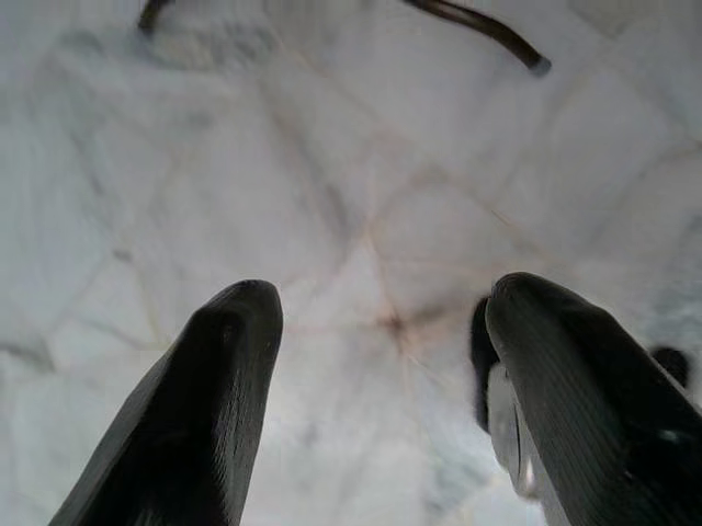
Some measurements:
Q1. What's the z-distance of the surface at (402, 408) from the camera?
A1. 66.1 cm

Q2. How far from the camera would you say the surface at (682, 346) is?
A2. 61.8 cm

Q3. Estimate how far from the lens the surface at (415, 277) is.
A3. 66.3 cm

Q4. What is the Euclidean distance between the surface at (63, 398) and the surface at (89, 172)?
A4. 41.0 cm

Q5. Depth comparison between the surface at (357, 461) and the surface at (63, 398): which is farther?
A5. the surface at (63, 398)

